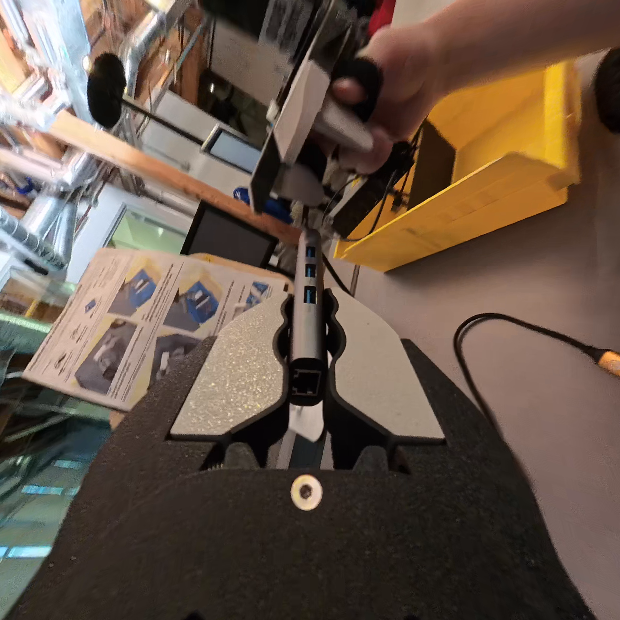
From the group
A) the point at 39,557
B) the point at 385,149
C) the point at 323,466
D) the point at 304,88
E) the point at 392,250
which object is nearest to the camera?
the point at 304,88

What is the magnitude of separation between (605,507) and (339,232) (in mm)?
401

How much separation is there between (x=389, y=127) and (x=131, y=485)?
26.6 centimetres

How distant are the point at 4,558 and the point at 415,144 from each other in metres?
6.03

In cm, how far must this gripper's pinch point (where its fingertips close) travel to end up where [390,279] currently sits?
35.3

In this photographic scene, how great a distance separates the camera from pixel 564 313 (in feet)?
0.75

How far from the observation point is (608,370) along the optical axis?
0.19 metres

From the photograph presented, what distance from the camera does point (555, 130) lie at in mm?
238

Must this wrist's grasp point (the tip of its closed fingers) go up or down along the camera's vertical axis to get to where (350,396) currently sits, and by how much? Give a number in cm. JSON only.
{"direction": "down", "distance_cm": 3.2}

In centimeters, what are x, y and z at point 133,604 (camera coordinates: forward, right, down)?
(3.7, -2.5, 4.2)

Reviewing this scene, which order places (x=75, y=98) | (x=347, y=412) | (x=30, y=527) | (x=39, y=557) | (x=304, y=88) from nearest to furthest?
(x=347, y=412), (x=304, y=88), (x=75, y=98), (x=39, y=557), (x=30, y=527)

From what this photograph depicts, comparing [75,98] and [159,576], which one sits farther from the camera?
[75,98]

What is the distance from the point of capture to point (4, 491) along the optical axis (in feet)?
14.52

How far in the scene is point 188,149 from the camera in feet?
15.69

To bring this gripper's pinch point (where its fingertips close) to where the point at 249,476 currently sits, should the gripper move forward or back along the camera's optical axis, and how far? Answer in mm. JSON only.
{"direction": "back", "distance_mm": 92}

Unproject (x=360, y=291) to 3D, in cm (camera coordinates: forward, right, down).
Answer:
(53.8, 10.4, -3.8)

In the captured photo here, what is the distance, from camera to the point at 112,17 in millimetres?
2875

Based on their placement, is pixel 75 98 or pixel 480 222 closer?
pixel 480 222

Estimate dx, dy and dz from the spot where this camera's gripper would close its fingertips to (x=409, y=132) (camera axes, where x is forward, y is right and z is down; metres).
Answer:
(0.076, 0.086, -0.142)

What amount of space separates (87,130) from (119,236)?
2.46 meters

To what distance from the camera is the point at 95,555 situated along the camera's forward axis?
4.2cm

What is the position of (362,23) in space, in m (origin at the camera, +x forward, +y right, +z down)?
(3.746, 0.751, -4.127)

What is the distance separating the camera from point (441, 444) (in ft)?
0.20

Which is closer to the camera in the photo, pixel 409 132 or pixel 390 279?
pixel 409 132

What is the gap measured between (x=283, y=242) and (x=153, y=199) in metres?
2.77

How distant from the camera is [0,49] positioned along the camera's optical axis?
6.231 ft

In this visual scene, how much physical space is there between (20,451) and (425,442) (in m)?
6.72
